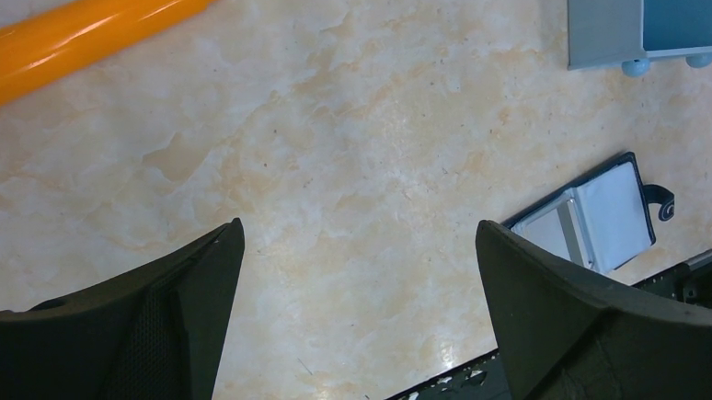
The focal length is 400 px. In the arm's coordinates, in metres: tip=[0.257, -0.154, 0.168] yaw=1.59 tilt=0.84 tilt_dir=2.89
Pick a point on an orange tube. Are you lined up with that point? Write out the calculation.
Orange tube: pixel (31, 52)
Going straight down, the gripper lands at: (299, 190)
Error right in the image ≈ -0.150 m
Error up in the image ≈ 0.083 m
Image right, in the arm's axes = (cos(yaw), sin(yaw)) = (cos(1.59), sin(1.59)) = (-0.019, 1.000)
Image up, in the arm's axes = (-sin(yaw), cos(yaw)) = (-1.000, -0.019)
Move = error right × image right + error up × image up = -0.150 × (-0.019, 1.000) + 0.083 × (-1.000, -0.019) = (-0.080, -0.152) m
New position = tip + move = (0.257, -0.154) + (-0.080, -0.152) = (0.177, -0.306) m
Length of the move = √((-0.080)² + (-0.152)²) = 0.172 m
Lined up (within 0.02 m)? 0.172 ≥ 0.02, so no
